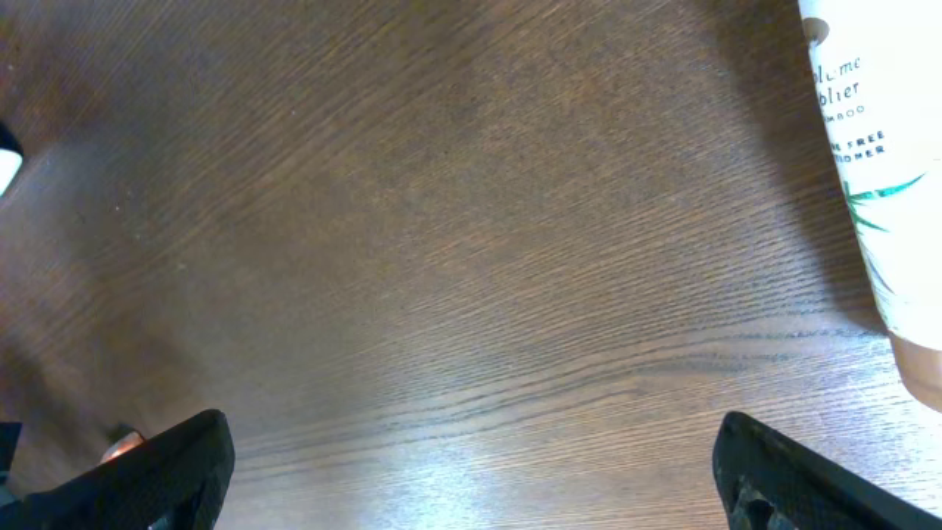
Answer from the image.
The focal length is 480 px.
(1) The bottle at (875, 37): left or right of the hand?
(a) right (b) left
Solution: a
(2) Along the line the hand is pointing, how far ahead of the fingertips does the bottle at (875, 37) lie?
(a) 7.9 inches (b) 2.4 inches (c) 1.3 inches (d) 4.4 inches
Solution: b
